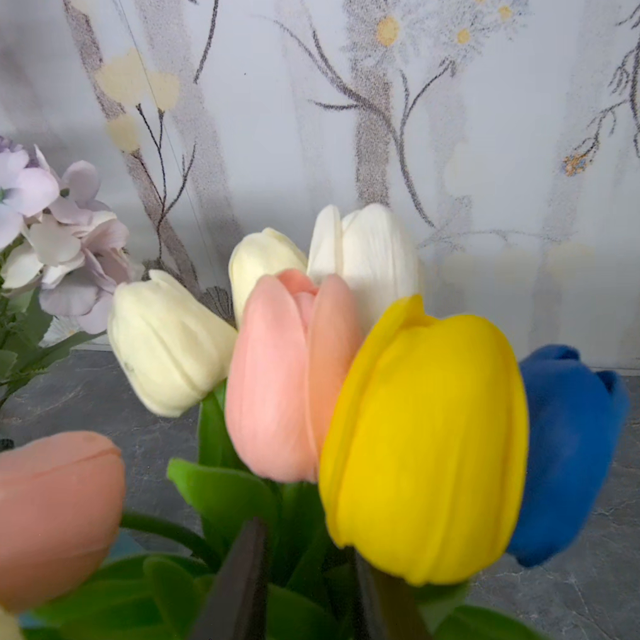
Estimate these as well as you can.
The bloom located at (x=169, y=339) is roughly 4.1 centimeters across.
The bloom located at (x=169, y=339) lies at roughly 12.7 centimeters from the camera.
